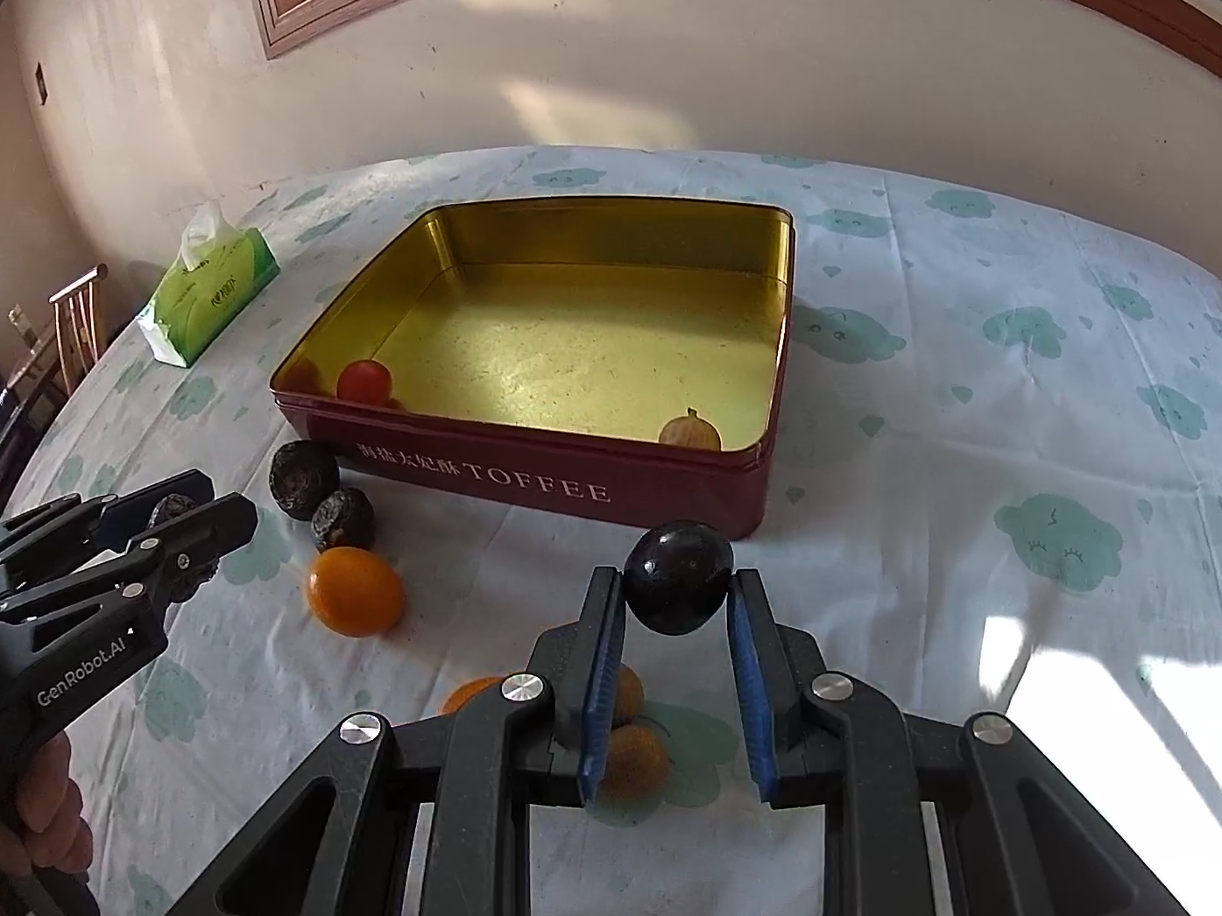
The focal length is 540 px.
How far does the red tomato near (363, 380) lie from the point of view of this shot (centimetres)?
24 centimetres
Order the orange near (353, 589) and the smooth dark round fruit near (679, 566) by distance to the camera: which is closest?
the smooth dark round fruit
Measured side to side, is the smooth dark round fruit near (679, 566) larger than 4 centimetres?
no
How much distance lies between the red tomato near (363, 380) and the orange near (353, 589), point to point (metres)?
0.12 metres
